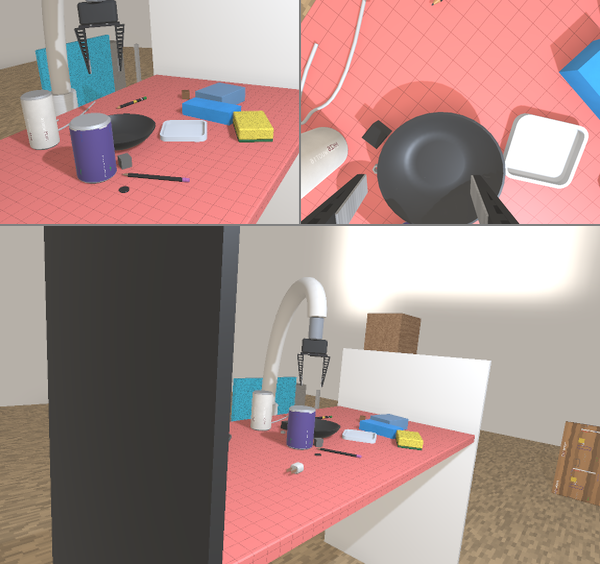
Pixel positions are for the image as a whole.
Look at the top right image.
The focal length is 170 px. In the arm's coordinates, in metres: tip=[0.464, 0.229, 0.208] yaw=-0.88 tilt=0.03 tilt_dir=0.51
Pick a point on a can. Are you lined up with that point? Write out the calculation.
Can: pixel (301, 166)
Spot straight below the gripper: (427, 127)
Error right in the image ≈ -0.122 m
Error up in the image ≈ -0.021 m
Image right, in the arm's axes = (cos(yaw), sin(yaw)) = (cos(-0.88), sin(-0.88)) = (0.637, -0.771)
Image up, in the arm's axes = (-sin(yaw), cos(yaw)) = (0.771, 0.637)
Move = error right * image right + error up * image up = -0.122 * (0.637, -0.771) + (-0.021) * (0.771, 0.637) = (-0.094, 0.081) m
Target = tip + move = (0.464, 0.229) + (-0.094, 0.081) = (0.370, 0.310) m
Length of the move = sqrt((-0.094)^2 + 0.081^2) = 0.124 m
Lined up (within 0.02 m)? 0.124 >= 0.02, so no
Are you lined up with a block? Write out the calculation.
Block: pixel (377, 134)
Spot straight below the gripper: (427, 127)
Error right in the image ≈ -0.068 m
Error up in the image ≈ -0.006 m
Image right, in the arm's axes = (cos(yaw), sin(yaw)) = (cos(-0.88), sin(-0.88)) = (0.637, -0.771)
Image up, in the arm's axes = (-sin(yaw), cos(yaw)) = (0.771, 0.637)
Move = error right * image right + error up * image up = -0.068 * (0.637, -0.771) + (-0.006) * (0.771, 0.637) = (-0.048, 0.049) m
Target = tip + move = (0.464, 0.229) + (-0.048, 0.049) = (0.416, 0.278) m
Length of the move = sqrt((-0.048)^2 + 0.049^2) = 0.069 m
Lined up (within 0.02 m)? 0.069 >= 0.02, so no
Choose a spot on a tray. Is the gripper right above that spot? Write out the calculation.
Tray: pixel (544, 150)
Spot straight below the gripper: (427, 127)
Error right in the image ≈ 0.173 m
Error up in the image ≈ -0.038 m
Image right, in the arm's axes = (cos(yaw), sin(yaw)) = (cos(-0.88), sin(-0.88)) = (0.637, -0.771)
Image up, in the arm's axes = (-sin(yaw), cos(yaw)) = (0.771, 0.637)
Move = error right * image right + error up * image up = 0.173 * (0.637, -0.771) + (-0.038) * (0.771, 0.637) = (0.081, -0.158) m
Target = tip + move = (0.464, 0.229) + (0.081, -0.158) = (0.545, 0.071) m
Length of the move = sqrt(0.081^2 + (-0.158)^2) = 0.178 m
Lined up (within 0.02 m)? 0.178 >= 0.02, so no
